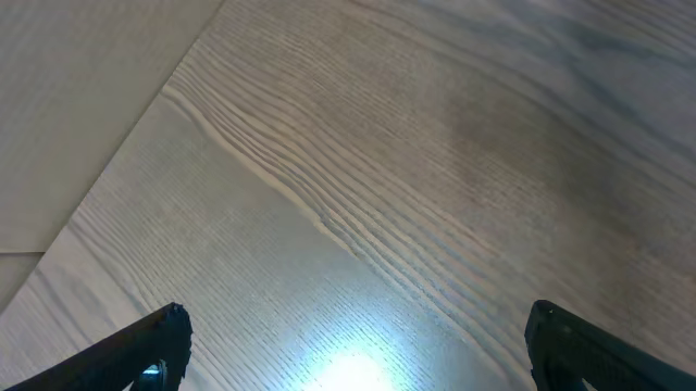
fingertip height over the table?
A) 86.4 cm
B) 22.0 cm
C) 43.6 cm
B)
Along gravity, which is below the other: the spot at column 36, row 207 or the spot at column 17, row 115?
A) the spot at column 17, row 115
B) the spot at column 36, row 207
B)
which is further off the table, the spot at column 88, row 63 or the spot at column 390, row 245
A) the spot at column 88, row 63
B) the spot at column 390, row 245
A)
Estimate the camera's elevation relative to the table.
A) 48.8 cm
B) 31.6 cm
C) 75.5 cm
B)
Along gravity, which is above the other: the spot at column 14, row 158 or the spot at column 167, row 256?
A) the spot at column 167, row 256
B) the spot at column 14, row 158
B)
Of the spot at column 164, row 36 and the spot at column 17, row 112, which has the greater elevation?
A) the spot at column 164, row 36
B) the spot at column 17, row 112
B)
